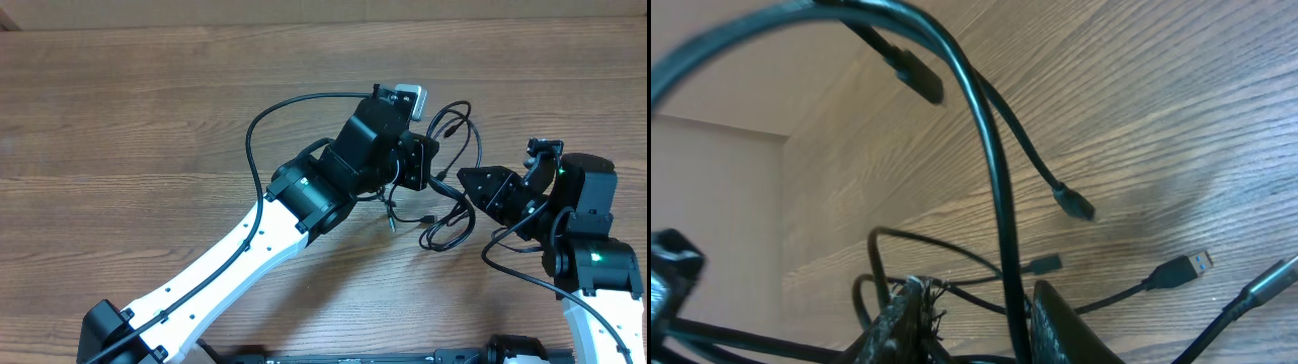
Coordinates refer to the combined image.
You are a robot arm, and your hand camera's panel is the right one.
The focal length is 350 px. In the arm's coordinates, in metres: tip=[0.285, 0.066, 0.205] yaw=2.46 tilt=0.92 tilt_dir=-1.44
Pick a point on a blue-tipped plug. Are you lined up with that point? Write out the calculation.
Blue-tipped plug: pixel (1190, 265)
Spot straight below the gripper: (1197, 248)
Error right in the picture ~ -0.006 m
Error up in the picture ~ -0.012 m
Picture right, in the arm's axes = (cos(yaw), sin(yaw)) = (cos(2.46), sin(2.46)) = (-0.777, 0.630)
Picture up, in the arm's axes = (-sin(yaw), cos(yaw)) = (-0.630, -0.777)
Move = error right * picture right + error up * picture up = -0.006 * (-0.777, 0.630) + (-0.012) * (-0.630, -0.777) = (0.012, 0.006) m
Goal = tip + move = (0.285, 0.066) + (0.012, 0.006) = (0.297, 0.072) m
Length of the move = sqrt(0.012**2 + 0.006**2) = 0.013 m
Lined up (within 0.02 m)? 0.013 < 0.02, so yes
